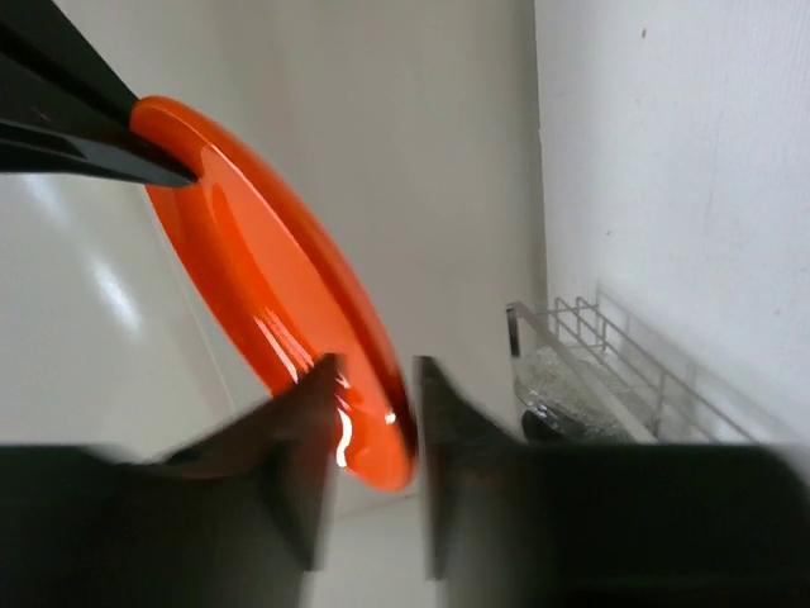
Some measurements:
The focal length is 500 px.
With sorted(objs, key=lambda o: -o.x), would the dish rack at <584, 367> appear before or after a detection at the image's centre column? Before.
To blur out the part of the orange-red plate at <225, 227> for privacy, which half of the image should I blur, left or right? Left.
